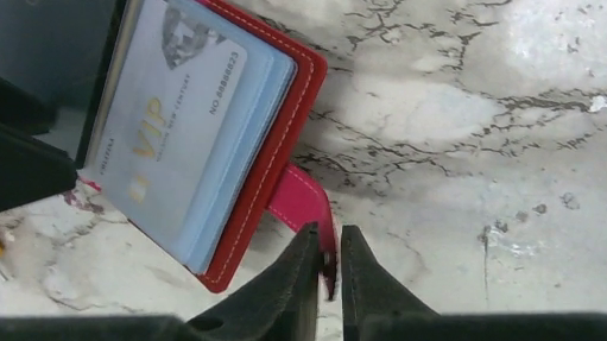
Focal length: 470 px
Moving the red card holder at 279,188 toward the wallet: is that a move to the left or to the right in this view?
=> left
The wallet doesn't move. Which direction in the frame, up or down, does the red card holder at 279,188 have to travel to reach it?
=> up
